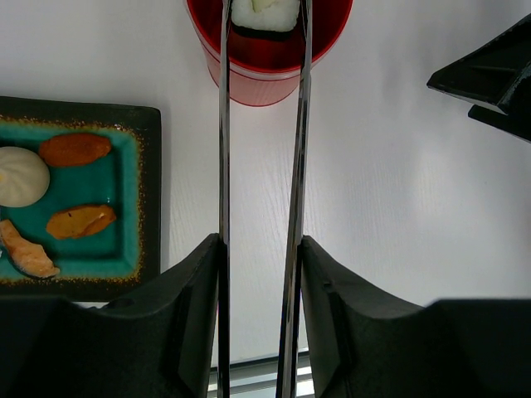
From the end effector fingertips to the pale salmon-coloured strip at pixel <26, 253> it is 30.4 cm.
From the end effector fingertips to the round cream ball at pixel <21, 176> it is 27.6 cm.
From the end effector fingertips to the black tray at pixel <153, 199> it is 21.9 cm.
